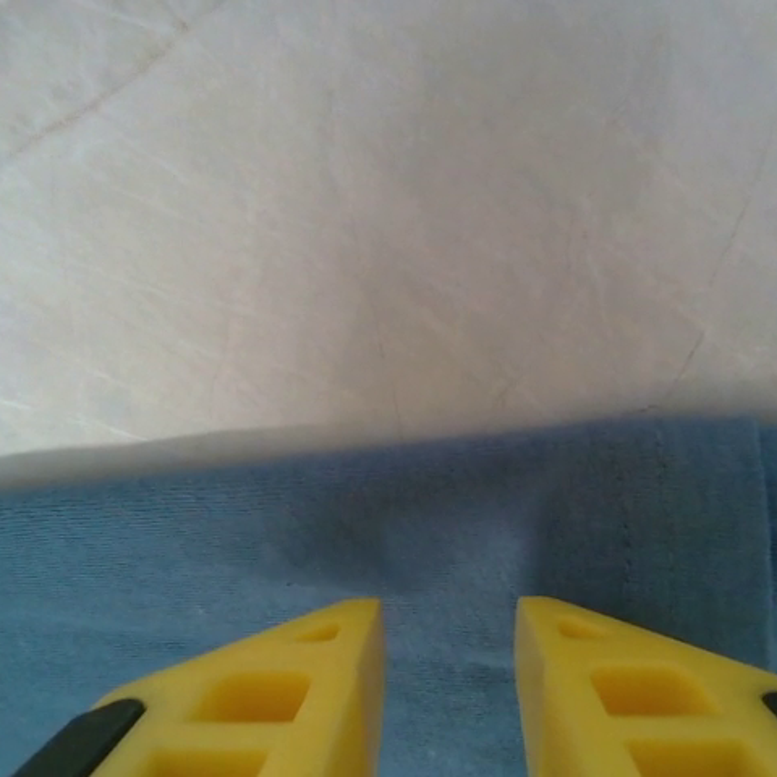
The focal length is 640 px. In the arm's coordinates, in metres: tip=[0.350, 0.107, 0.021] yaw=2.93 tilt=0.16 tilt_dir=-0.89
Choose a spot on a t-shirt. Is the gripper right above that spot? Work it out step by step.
T-shirt: at (413, 504)
Going straight down, the gripper lands at: (451, 606)
Error right in the picture ≈ -0.005 m
Error up in the picture ≈ 0.017 m
Picture right, in the arm's axes = (cos(yaw), sin(yaw)) = (cos(2.93), sin(2.93)) = (-0.978, 0.210)
Picture up, in the arm's axes = (-sin(yaw), cos(yaw)) = (-0.210, -0.978)
Move = error right · picture right + error up · picture up = -0.005 · (-0.978, 0.210) + 0.017 · (-0.210, -0.978) = (0.001, -0.018) m
Target = tip + move = (0.350, 0.107) + (0.001, -0.018) = (0.351, 0.089) m
Distance to move = √(0.001² + (-0.018)²) = 0.018 m
Lined up (within 0.02 m)? 0.018 < 0.02, so yes
